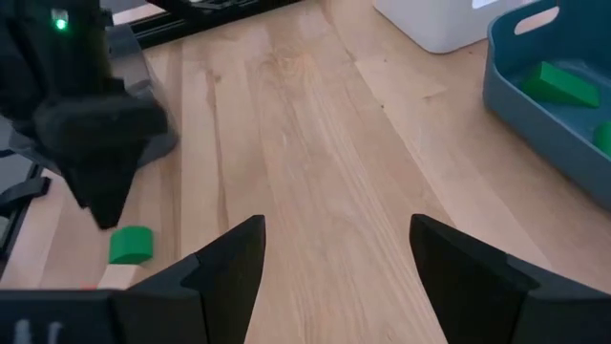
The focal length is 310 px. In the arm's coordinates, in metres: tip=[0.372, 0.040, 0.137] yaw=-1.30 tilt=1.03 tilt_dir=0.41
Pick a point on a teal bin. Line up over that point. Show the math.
Teal bin: pixel (569, 43)
Going straight down, the gripper lands at: (367, 318)
Offset right in the picture ≈ 0.230 m
Offset up in the picture ≈ 0.239 m
Picture right, in the arm's axes = (cos(yaw), sin(yaw)) = (cos(-1.30), sin(-1.30)) = (0.267, -0.964)
Picture up, in the arm's axes = (-sin(yaw), cos(yaw)) = (0.964, 0.267)
Move = offset right × picture right + offset up × picture up = 0.230 × (0.267, -0.964) + 0.239 × (0.964, 0.267) = (0.292, -0.158) m
Target = tip + move = (0.372, 0.040) + (0.292, -0.158) = (0.664, -0.118) m
Distance to move = √(0.292² + (-0.158)²) = 0.332 m
Lined up before the move (within 0.02 m)? 0.332 ≥ 0.02, so no
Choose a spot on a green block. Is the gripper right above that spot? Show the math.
Green block: pixel (552, 85)
Going straight down, the gripper lands at: (367, 318)
Offset right in the picture ≈ 0.196 m
Offset up in the picture ≈ 0.190 m
Picture right, in the arm's axes = (cos(yaw), sin(yaw)) = (cos(-1.30), sin(-1.30)) = (0.267, -0.964)
Picture up, in the arm's axes = (-sin(yaw), cos(yaw)) = (0.964, 0.267)
Move = offset right × picture right + offset up × picture up = 0.196 × (0.267, -0.964) + 0.190 × (0.964, 0.267) = (0.235, -0.138) m
Target = tip + move = (0.372, 0.040) + (0.235, -0.138) = (0.607, -0.098) m
Distance to move = √(0.235² + (-0.138)²) = 0.273 m
Lined up (within 0.02 m)? 0.273 ≥ 0.02, so no
